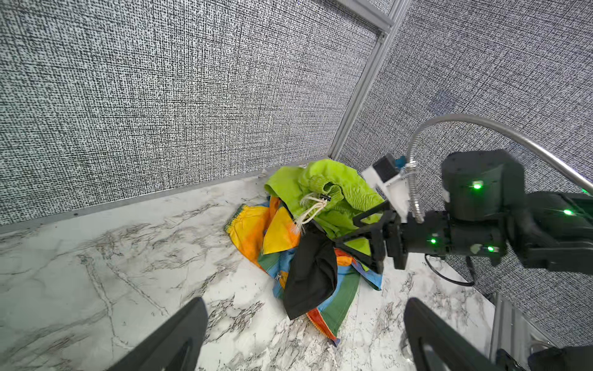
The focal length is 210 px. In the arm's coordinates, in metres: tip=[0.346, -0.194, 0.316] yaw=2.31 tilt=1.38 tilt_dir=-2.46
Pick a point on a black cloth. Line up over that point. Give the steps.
Black cloth: at (311, 282)
Where the gripper would land: below the image
Offset right in the image ≈ 0.104 m
Offset up in the image ≈ 0.161 m
Image right, in the arm's axes = (cos(yaw), sin(yaw)) = (cos(2.31), sin(2.31)) = (-0.674, 0.739)
Image up, in the arm's axes = (-sin(yaw), cos(yaw)) = (-0.739, -0.674)
Move = offset right × image right + offset up × image up = 0.104 × (-0.674, 0.739) + 0.161 × (-0.739, -0.674) = (-0.189, -0.032) m
Goal = tip + move = (0.346, -0.194) + (-0.189, -0.032) = (0.157, -0.226) m
Distance to move = √((-0.189)² + (-0.032)²) = 0.192 m
Lined up before the move (within 0.02 m)? 0.192 ≥ 0.02, so no
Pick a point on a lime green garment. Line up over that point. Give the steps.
Lime green garment: at (328, 178)
Where the gripper would land: below the image
Offset right in the image ≈ 0.119 m
Offset up in the image ≈ 0.350 m
Image right, in the arm's axes = (cos(yaw), sin(yaw)) = (cos(2.31), sin(2.31)) = (-0.674, 0.739)
Image up, in the arm's axes = (-sin(yaw), cos(yaw)) = (-0.739, -0.674)
Move = offset right × image right + offset up × image up = 0.119 × (-0.674, 0.739) + 0.350 × (-0.739, -0.674) = (-0.339, -0.148) m
Goal = tip + move = (0.346, -0.194) + (-0.339, -0.148) = (0.007, -0.342) m
Distance to move = √((-0.339)² + (-0.148)²) = 0.370 m
Lined up before the move (within 0.02 m)? 0.370 ≥ 0.02, so no
